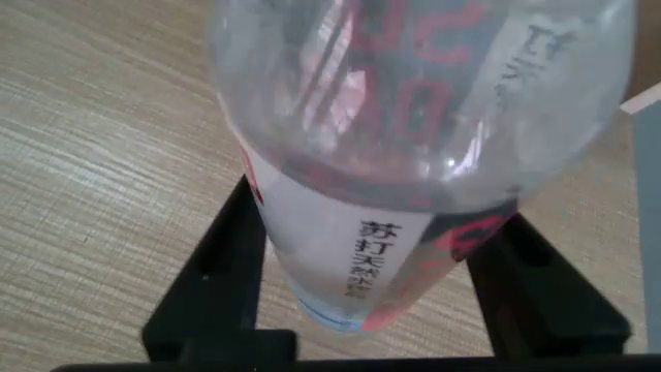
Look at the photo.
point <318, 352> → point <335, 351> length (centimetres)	1.0
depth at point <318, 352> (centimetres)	19.2
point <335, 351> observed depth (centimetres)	19.5
